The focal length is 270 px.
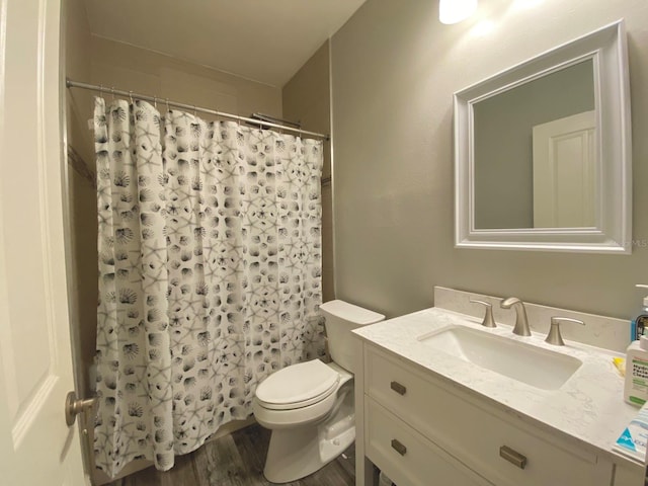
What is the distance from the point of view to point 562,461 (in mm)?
550

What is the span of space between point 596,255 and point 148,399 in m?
2.02

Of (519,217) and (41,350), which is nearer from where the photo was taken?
(41,350)

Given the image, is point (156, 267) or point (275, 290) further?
point (275, 290)

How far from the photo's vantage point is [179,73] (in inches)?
81.2

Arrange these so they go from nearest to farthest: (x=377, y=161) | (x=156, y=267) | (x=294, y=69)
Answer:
(x=156, y=267) < (x=377, y=161) < (x=294, y=69)

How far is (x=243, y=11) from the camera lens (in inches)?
64.8

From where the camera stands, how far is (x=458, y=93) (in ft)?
3.81

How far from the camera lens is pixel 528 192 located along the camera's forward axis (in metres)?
1.03

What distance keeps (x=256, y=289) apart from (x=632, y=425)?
1.61 meters

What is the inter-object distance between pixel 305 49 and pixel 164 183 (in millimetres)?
1463

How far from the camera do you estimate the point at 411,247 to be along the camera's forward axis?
1.43 m

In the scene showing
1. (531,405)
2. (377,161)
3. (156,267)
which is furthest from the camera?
(377,161)

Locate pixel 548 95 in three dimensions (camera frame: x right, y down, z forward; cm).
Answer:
(80, -52, 96)

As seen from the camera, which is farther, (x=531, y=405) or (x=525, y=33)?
(x=525, y=33)

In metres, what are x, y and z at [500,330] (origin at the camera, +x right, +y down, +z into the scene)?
(0.67, 0.33, 1.03)

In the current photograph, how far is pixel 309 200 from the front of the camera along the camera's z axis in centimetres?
196

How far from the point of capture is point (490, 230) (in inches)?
43.9

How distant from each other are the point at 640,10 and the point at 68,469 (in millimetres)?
1797

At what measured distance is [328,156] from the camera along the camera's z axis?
6.52 feet

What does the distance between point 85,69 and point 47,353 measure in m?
1.90

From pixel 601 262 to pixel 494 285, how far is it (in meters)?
0.33

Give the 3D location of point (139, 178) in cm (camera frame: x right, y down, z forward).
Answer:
(-91, -31, 132)
